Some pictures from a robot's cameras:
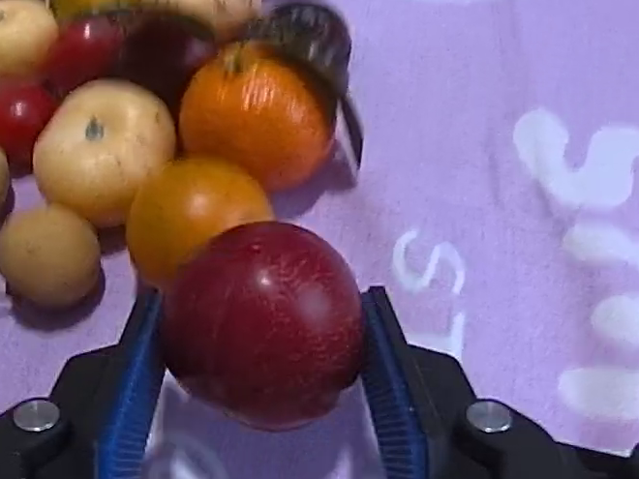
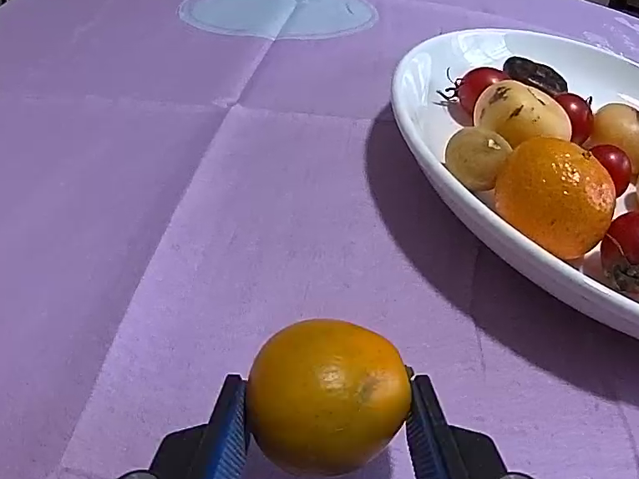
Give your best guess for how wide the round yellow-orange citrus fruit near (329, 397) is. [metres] 0.036 metres.
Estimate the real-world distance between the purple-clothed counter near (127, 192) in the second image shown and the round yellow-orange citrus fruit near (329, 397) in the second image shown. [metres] 0.153 metres.
